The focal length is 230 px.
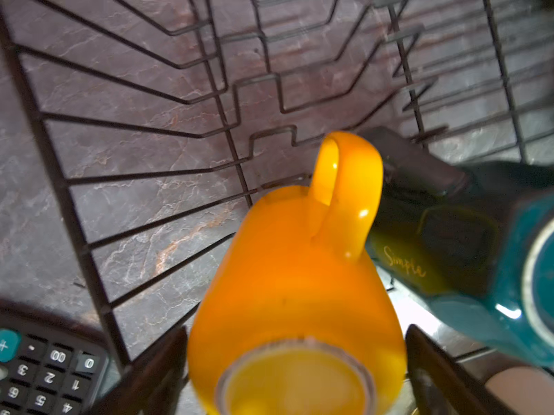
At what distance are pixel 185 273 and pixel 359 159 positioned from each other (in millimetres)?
192

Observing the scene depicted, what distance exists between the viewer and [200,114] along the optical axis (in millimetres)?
208

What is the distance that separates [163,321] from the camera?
22.1 cm

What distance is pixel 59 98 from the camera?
214 mm

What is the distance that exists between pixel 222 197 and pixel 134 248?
0.293 ft

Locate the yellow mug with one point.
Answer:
[296,273]

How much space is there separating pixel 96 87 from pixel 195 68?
0.086 meters

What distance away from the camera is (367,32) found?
0.195 meters

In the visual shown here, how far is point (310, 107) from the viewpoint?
201 millimetres

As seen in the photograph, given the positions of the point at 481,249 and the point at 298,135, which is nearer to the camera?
the point at 481,249

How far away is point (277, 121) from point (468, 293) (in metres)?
0.174

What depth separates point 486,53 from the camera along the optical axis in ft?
0.627

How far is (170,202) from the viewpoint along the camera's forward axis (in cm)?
21.4

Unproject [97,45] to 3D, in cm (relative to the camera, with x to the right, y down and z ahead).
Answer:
(-15.0, -12.8, 20.9)

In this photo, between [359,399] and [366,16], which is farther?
[366,16]

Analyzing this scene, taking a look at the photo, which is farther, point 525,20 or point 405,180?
point 525,20

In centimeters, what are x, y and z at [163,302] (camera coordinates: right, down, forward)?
(-10.1, 8.0, 22.0)

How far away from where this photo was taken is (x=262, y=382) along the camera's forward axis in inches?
2.76
